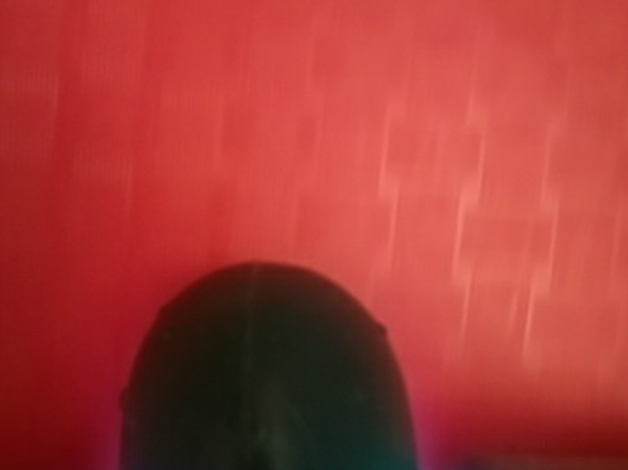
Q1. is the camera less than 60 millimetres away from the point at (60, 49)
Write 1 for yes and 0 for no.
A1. 0

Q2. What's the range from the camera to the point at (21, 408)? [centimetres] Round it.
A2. Looks like 8 centimetres.

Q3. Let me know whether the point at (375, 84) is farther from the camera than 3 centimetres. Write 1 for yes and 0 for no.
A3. 1

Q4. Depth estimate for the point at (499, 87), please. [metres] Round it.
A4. Looks like 0.09 metres.

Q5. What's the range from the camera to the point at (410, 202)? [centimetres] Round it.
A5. That's 8 centimetres.

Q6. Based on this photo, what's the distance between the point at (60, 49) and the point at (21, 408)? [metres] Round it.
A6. Looks like 0.05 metres.

